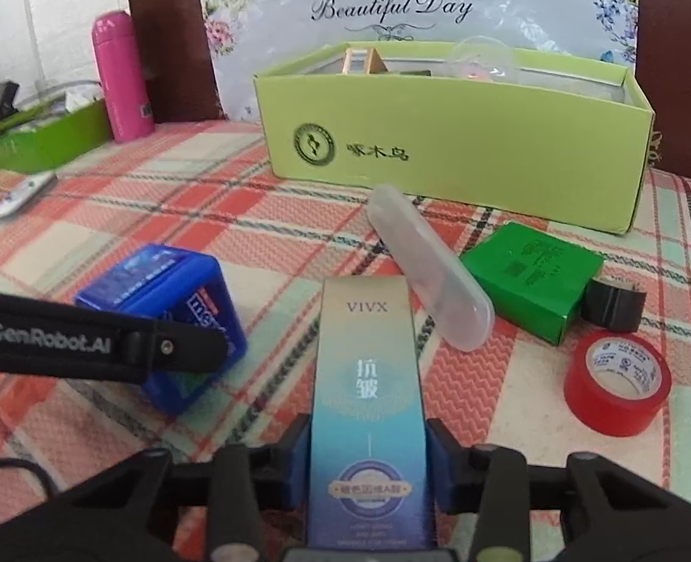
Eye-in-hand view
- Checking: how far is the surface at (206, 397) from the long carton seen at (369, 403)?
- ~9.3 centimeters
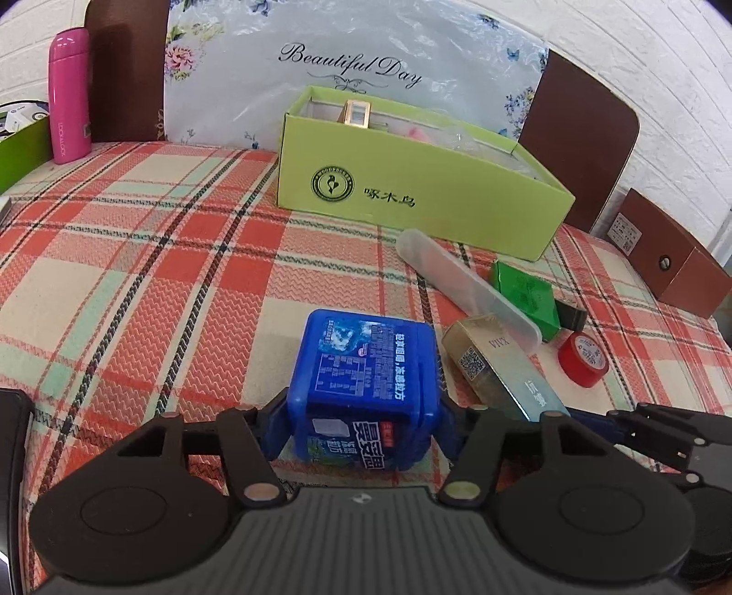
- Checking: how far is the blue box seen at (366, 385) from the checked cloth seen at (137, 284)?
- ~17.9 centimeters
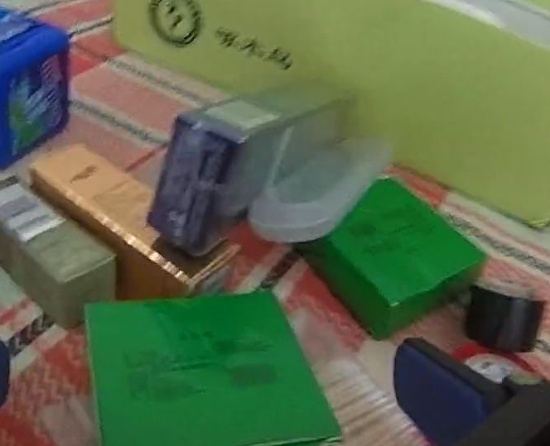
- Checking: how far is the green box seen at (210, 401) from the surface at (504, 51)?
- ~20.3 centimeters
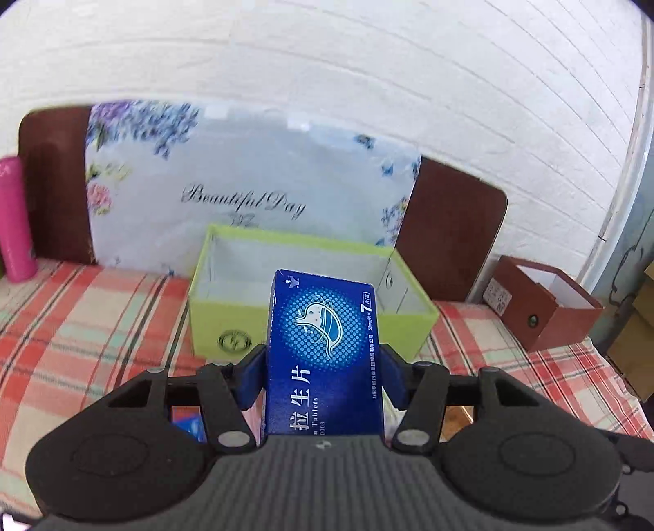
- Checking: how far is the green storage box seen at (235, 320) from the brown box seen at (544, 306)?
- ~50.7 centimeters
